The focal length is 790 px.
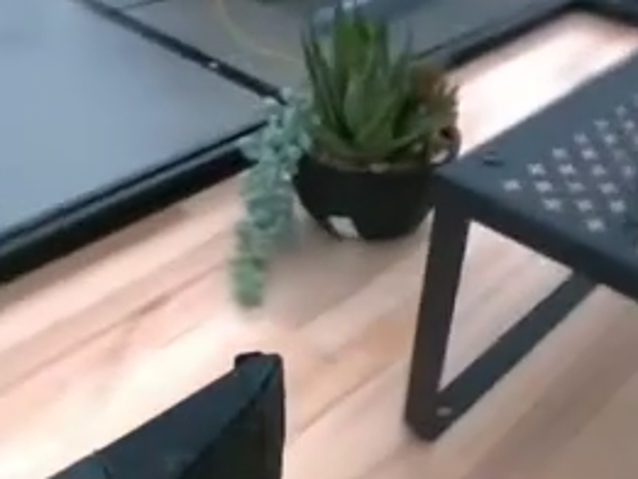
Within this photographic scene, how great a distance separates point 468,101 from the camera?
0.612 m

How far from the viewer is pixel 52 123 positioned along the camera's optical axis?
7.881ft

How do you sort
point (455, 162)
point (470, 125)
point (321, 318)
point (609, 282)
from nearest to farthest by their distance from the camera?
point (609, 282) → point (455, 162) → point (321, 318) → point (470, 125)

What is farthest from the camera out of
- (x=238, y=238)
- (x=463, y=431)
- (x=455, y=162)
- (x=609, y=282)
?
(x=238, y=238)

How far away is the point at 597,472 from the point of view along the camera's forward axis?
0.326 m

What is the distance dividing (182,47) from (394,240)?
249.6cm

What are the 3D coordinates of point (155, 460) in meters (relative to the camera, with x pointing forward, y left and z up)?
(0.075, 0.015, -0.020)

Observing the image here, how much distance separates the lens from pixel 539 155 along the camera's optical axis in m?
0.276

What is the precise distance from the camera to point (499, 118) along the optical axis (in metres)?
0.591

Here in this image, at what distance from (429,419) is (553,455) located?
58 mm

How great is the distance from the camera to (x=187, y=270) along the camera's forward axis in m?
0.448

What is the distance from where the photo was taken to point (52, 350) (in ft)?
1.312

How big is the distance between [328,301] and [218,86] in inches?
88.27

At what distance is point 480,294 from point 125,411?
18.7 cm

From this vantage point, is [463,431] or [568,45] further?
[568,45]

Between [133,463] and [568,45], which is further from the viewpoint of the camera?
[568,45]

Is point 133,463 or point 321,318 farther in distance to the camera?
point 321,318

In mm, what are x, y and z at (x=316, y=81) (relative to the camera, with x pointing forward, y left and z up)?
(416, 0, 82)

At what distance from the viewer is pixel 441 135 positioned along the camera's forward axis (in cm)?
44.3

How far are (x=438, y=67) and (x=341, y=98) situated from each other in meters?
0.056

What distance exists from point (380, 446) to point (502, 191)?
140 millimetres

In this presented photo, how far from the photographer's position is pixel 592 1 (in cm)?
79.4

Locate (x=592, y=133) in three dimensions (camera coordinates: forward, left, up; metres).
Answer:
(0.287, -0.103, 0.040)
